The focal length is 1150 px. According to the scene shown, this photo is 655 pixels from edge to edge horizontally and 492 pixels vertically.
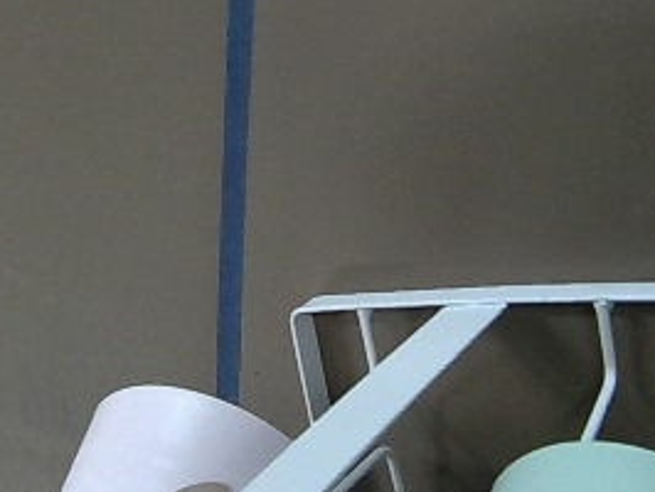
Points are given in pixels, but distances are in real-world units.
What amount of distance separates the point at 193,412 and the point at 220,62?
13.7 cm

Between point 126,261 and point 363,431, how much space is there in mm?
183

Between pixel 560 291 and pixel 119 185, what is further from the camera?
pixel 119 185

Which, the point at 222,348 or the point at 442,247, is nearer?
the point at 442,247

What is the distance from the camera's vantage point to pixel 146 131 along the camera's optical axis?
412 millimetres

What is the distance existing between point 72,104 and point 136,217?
4.9 centimetres

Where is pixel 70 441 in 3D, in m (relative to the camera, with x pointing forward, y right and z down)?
(0.467, -0.105, 0.079)

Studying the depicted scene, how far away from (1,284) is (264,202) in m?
0.131

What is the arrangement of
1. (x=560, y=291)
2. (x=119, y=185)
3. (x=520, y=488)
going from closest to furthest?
(x=520, y=488), (x=560, y=291), (x=119, y=185)

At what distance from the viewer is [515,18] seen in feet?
1.131

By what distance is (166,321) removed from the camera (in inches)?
16.94

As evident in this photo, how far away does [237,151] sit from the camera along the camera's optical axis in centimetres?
39.8

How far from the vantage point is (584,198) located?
0.351 m

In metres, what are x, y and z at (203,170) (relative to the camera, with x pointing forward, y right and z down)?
(0.406, -0.044, -0.027)

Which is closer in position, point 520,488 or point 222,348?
point 520,488

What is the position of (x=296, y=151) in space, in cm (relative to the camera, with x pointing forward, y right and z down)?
(38.8, -1.1, -3.2)

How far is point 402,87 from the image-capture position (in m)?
0.366

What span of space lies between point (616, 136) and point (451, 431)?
115 millimetres

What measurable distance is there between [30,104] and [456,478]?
0.208m

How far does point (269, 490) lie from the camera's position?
0.813 feet

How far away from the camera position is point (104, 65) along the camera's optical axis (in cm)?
41.2

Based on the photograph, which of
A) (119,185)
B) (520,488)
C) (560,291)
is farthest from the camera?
(119,185)

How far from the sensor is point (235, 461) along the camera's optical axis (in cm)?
29.9
